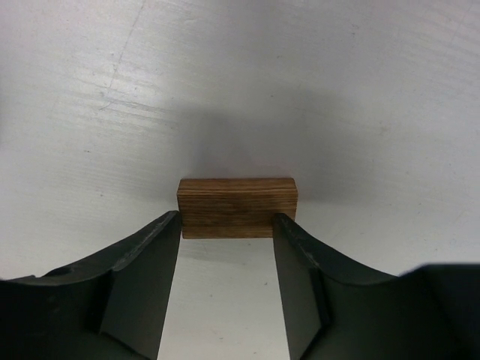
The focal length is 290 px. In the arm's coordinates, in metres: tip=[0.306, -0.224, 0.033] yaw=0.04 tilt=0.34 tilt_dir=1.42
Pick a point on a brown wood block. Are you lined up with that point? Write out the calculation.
Brown wood block: at (237, 202)
Spot straight below the gripper: (226, 218)
Error right in the image ≈ 0.005 m
Error up in the image ≈ 0.010 m
Image right, in the arm's axes = (cos(yaw), sin(yaw)) = (cos(0.04), sin(0.04)) = (0.999, 0.040)
Image up, in the arm's axes = (-sin(yaw), cos(yaw)) = (-0.040, 0.999)
Move = error right × image right + error up × image up = 0.005 × (0.999, 0.040) + 0.010 × (-0.040, 0.999) = (0.005, 0.010) m
Goal = tip + move = (0.306, -0.224) + (0.005, 0.010) = (0.311, -0.214) m
Length of the move = √(0.005² + 0.010²) = 0.011 m
Lined up (within 0.02 m)? 0.011 < 0.02, so yes
